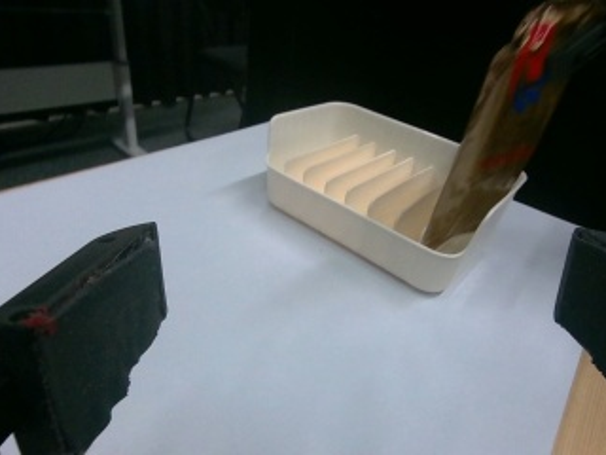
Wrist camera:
Q: distance between the surface at <125, 313> and the tray near <347, 218>? The surface at <125, 313> and the tray near <347, 218> sit about 0.305 metres from each other.
Checking: how far is the surface at <165, 258> from my camera right now? The surface at <165, 258> lies at roughly 0.356 metres from the camera.
what is distance of the tray near <347, 218> to the camera Looking through the camera, the tray near <347, 218> is about 0.370 metres away.
I need the actual distance from the surface at <252, 184> to the surface at <544, 275>, not the on-screen one. Between the surface at <252, 184> and the surface at <544, 275>, the distance is 0.328 metres.
Need depth of the surface at <500, 249> from the camera. The surface at <500, 249> has a depth from the camera of 0.435 metres.
Of the surface at <252, 184> and the surface at <375, 23>, which lies nearer to the camera? Comparing the surface at <252, 184> and the surface at <375, 23>, the smaller distance from the camera belongs to the surface at <252, 184>.
